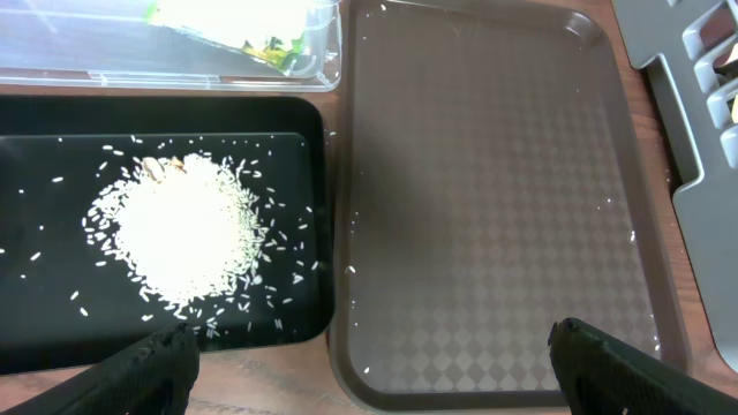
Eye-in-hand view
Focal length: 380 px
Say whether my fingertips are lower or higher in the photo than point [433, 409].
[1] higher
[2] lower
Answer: 1
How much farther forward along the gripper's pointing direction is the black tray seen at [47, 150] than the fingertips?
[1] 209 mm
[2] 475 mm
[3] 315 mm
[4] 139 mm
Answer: 1
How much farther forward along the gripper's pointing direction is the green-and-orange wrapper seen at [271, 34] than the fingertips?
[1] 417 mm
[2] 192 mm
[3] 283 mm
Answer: 3
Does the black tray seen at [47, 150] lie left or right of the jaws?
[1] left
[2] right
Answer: 1
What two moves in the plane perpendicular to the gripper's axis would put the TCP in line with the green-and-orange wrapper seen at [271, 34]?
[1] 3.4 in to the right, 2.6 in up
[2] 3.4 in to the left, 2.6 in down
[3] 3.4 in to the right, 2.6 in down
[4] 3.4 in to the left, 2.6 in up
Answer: 4
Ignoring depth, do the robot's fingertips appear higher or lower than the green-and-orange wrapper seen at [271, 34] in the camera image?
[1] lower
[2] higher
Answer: 1
